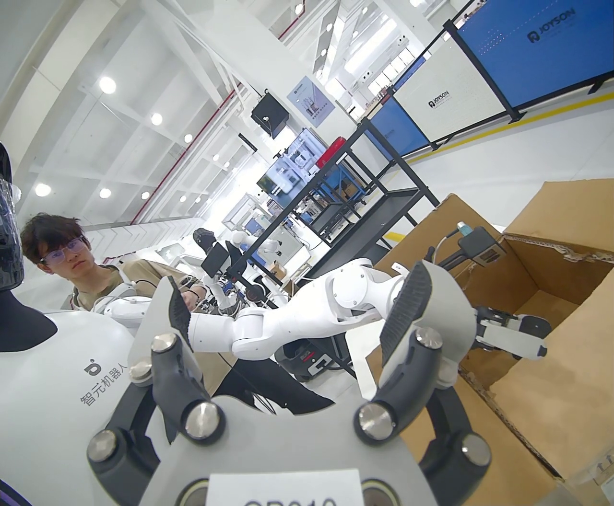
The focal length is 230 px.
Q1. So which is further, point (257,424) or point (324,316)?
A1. Point (324,316), by depth.

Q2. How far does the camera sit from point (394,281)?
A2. Roughly 13.9 inches.

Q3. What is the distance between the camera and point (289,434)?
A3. Roughly 2.4 inches.

